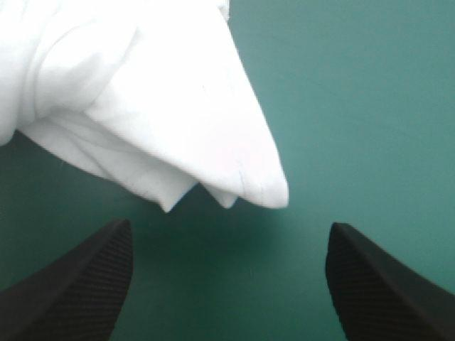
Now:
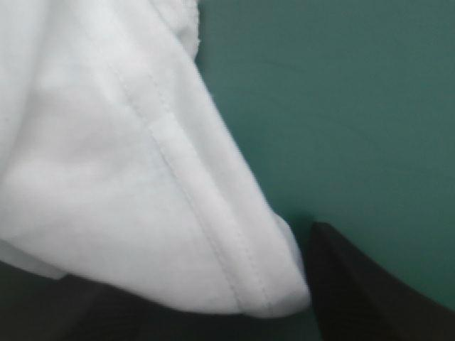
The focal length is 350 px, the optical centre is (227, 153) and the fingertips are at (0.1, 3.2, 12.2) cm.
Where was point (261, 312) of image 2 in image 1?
[256, 195]
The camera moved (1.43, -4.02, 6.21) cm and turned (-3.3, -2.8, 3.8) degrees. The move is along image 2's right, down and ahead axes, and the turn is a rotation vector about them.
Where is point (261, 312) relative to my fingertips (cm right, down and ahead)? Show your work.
Match in image 1: (256, 195)
Lens distortion: small
Without the rotation = (256, 195) rotated by (3.3, 2.8, -3.8) degrees = (275, 172)
Parallax in y = 172 - 312 = -140 px
Pixels from centre = 172 - 153 = 19 px
Depth = (focal length * move down - pixels from centre * move ahead) / parallax = (350 * (-4.02) - 19 * 6.21) / (-140) = (-1407 - 117.99) / (-140) = -1524.99 / (-140) = 10.9 cm
Right of the camera = (x - centre x) * depth / focal length = (261 - 227) * 10.9 / 350 = 1.1 cm
Down from the camera = (y - centre y) * depth / focal length = (312 - 153) * 10.9 / 350 = 5.0 cm
Offset = (right, down, depth) - fingertips = (1.1, 5.0, 10.9) - (0.1, 3.2, 12.2) = (1.0, 1.8, -1.3) cm
Would closing now pinch that exact spot? maybe
